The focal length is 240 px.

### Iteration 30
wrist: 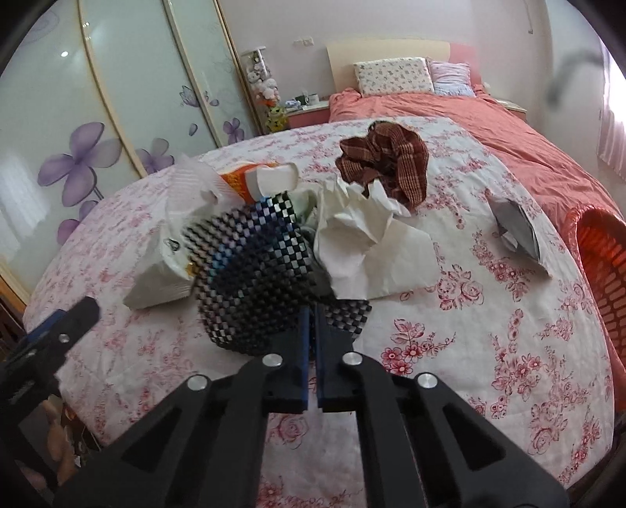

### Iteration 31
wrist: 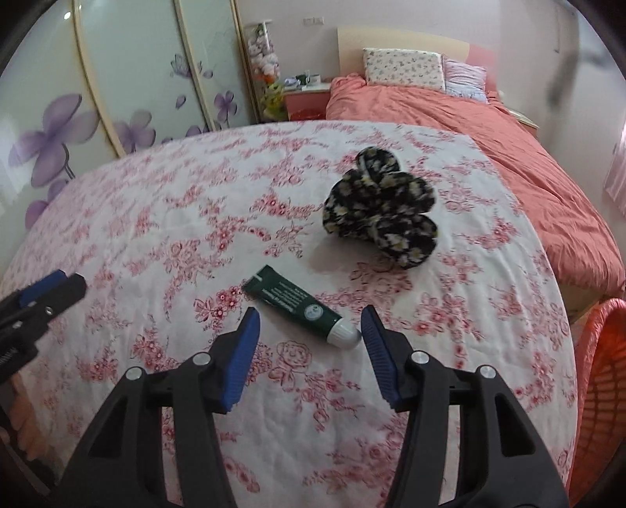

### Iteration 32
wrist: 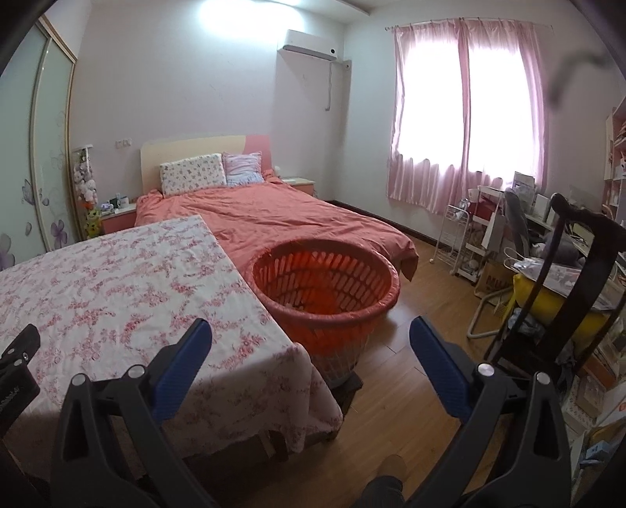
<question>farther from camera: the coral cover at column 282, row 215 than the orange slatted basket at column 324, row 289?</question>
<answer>Yes</answer>
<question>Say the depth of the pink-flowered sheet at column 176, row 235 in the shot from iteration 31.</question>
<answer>Approximately 20.1 cm</answer>
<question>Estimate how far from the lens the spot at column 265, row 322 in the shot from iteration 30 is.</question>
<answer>Approximately 13.6 cm</answer>
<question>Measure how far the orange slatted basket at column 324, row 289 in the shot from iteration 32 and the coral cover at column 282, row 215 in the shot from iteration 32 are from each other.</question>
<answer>Approximately 104.4 cm</answer>
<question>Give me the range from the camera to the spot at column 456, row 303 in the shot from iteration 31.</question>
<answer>Approximately 13.2 cm</answer>
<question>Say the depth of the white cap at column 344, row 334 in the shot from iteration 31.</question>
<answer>Approximately 11.7 cm</answer>
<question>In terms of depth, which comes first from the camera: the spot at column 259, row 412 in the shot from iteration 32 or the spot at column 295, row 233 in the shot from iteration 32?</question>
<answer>The spot at column 259, row 412 in the shot from iteration 32</answer>
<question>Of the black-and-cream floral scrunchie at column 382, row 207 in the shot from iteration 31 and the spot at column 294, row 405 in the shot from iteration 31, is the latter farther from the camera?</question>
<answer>No</answer>
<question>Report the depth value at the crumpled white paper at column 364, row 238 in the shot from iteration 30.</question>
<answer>Approximately 14.4 cm</answer>
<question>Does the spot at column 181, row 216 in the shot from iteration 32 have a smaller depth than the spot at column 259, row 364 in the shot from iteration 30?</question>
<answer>No</answer>
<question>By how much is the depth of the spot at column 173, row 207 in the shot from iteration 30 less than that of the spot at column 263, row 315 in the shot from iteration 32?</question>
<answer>7.5 cm</answer>
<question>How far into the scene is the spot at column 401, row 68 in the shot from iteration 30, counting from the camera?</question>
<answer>Approximately 149.8 cm</answer>
